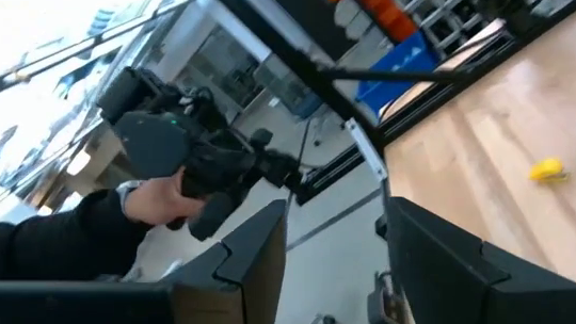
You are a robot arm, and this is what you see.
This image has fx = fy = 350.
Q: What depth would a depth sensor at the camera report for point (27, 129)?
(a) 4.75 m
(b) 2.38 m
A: (a) 4.75 m
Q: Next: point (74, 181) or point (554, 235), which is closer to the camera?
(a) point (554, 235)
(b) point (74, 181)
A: (a) point (554, 235)
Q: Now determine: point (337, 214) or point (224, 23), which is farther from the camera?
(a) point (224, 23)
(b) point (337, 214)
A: (a) point (224, 23)
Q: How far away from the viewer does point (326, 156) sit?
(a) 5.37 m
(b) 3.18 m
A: (b) 3.18 m
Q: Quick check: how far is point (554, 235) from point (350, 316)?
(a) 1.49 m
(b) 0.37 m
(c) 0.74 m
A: (a) 1.49 m
